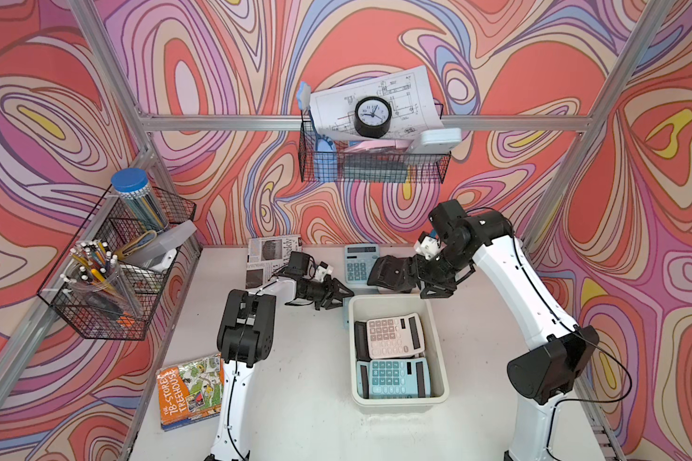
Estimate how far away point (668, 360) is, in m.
0.709
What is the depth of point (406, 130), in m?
0.827
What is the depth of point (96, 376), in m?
0.780
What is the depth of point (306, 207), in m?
1.144
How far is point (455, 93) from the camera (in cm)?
88.5
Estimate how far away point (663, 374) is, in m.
0.723
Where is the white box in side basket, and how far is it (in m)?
(159, 254), 0.736 m
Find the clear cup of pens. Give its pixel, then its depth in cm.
(93, 270), 57.2 cm
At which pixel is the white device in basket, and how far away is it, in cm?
(435, 140), 72.2 cm
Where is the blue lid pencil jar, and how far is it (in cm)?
(132, 184), 70.3 cm
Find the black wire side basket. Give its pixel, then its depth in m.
(109, 281), 0.624 m
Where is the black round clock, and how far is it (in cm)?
(373, 114), 80.0 cm
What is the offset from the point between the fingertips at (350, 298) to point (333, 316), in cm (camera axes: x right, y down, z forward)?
-5.4, 5.2, -1.2
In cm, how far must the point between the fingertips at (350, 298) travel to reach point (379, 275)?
11.7
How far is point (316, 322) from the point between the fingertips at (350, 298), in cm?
12.6
